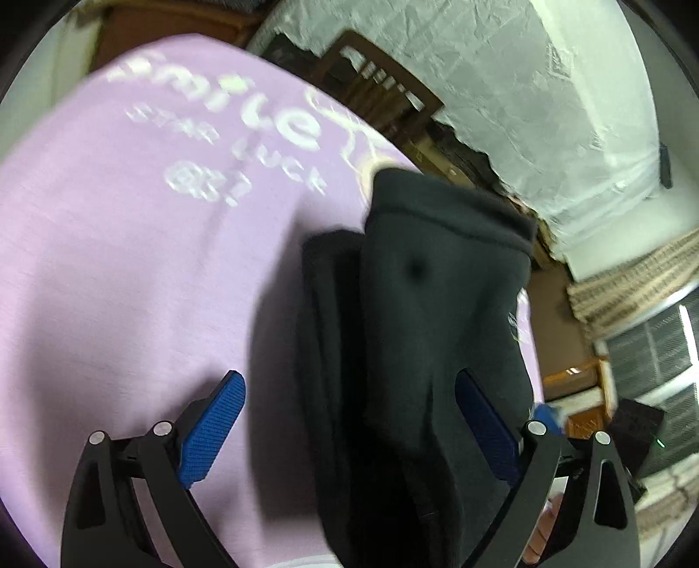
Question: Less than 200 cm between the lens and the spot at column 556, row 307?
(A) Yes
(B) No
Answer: A

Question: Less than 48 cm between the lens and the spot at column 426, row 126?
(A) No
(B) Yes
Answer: A

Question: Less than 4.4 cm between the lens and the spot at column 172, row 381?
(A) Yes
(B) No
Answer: B

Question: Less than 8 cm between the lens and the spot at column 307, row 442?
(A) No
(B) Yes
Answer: A

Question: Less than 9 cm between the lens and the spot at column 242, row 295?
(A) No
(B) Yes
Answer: A

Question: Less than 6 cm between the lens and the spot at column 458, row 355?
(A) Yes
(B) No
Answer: B

